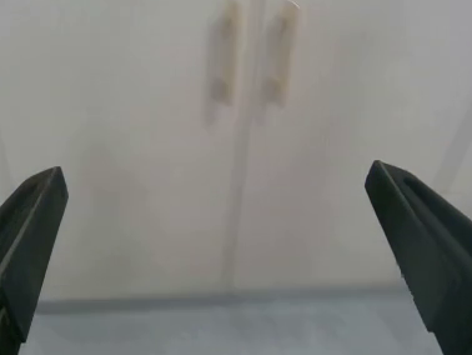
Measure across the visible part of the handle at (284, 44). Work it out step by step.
True size ≈ 15.2 cm
Edge pixels: (276, 102), (291, 2)
Size in the image = sqrt((291 - 276)^2 + (102 - 2)^2) = 101 px
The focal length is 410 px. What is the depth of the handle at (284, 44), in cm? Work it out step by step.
Depth = focal length * true size / size in the image = 410 * 15.2 / 101 = 61.7 cm
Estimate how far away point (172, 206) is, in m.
0.78
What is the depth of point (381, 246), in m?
0.91
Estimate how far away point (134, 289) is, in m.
0.91
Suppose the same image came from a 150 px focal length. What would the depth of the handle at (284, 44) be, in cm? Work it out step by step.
Depth = focal length * true size / size in the image = 150 * 15.2 / 101 = 22.6 cm
